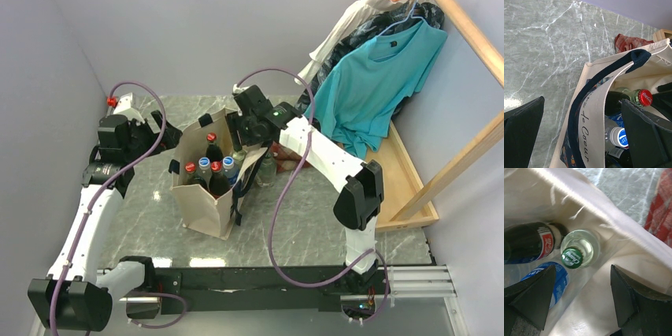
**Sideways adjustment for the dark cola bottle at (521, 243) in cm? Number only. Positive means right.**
-7.2

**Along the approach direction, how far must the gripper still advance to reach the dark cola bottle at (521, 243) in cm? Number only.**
2.8

